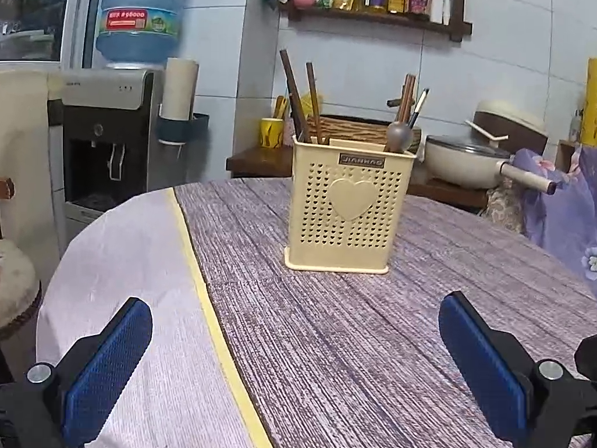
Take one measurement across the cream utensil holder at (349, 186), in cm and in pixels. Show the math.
Physical size ≈ 13.3 cm
Edges: (290, 201), (400, 211)
Size in the image = √((400 - 290)² + (211 - 201)²) = 110 px
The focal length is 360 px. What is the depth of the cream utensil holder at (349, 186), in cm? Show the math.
Depth = focal length · physical size / size in the image = 360 · 13.3 / 110 = 43.5 cm
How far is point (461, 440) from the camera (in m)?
0.19
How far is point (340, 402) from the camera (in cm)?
23.1
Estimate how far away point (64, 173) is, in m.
0.94
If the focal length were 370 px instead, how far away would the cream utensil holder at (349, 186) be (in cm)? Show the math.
Depth = focal length · physical size / size in the image = 370 · 13.3 / 110 = 44.7 cm
